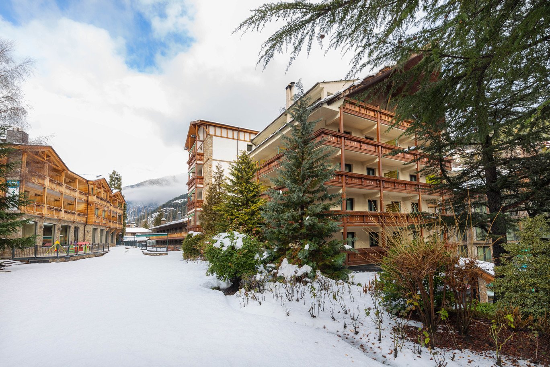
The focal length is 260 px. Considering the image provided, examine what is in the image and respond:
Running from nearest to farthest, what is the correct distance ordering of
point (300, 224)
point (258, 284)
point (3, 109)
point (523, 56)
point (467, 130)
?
point (523, 56) < point (467, 130) < point (258, 284) < point (300, 224) < point (3, 109)

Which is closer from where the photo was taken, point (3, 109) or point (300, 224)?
point (300, 224)

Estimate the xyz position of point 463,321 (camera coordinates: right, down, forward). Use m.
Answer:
(3.78, 2.77, 5.21)

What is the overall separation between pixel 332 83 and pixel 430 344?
19670 millimetres

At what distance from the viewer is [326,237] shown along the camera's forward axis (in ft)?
39.7

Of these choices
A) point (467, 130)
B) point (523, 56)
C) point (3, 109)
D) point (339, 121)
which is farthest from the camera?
point (339, 121)

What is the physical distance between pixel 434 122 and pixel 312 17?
309 cm

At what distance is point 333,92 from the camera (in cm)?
2116

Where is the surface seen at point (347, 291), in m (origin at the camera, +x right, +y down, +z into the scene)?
(2.49, 3.69, 8.91)

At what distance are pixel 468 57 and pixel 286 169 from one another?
8566 millimetres

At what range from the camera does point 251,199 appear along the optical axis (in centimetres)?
1603

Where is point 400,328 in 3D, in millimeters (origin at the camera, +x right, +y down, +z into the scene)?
(2666, 3084, 5512)

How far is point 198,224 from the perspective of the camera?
104 ft

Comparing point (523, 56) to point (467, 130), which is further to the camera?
point (467, 130)

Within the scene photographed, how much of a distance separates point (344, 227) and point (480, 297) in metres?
8.85

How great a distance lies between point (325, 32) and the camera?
350 cm

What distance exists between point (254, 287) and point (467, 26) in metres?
8.35

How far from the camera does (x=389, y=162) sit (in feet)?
75.6

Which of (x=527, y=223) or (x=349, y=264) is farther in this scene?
(x=349, y=264)

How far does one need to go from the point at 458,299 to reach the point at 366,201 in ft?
56.5

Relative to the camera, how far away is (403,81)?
4844mm

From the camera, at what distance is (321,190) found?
38.3 feet

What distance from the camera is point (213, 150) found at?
109ft
